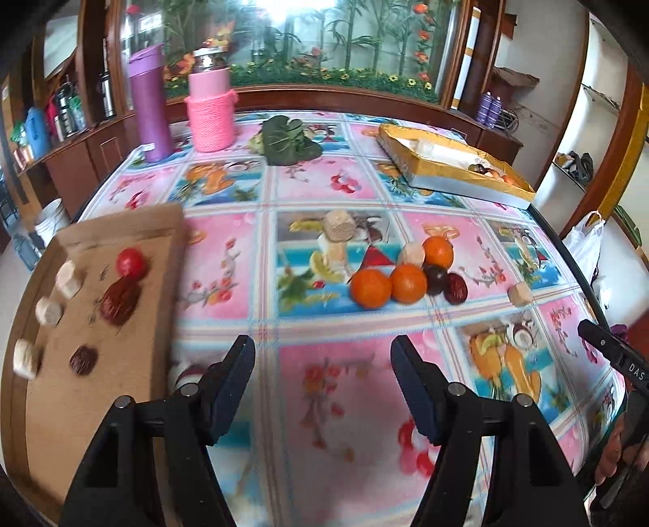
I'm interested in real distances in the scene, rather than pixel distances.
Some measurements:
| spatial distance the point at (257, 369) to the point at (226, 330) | 39mm |
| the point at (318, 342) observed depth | 173mm |
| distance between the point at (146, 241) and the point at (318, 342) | 205mm |
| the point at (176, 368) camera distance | 146mm |
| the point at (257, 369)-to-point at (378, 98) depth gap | 858mm |
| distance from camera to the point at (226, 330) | 171mm |
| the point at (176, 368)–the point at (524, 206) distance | 574mm |
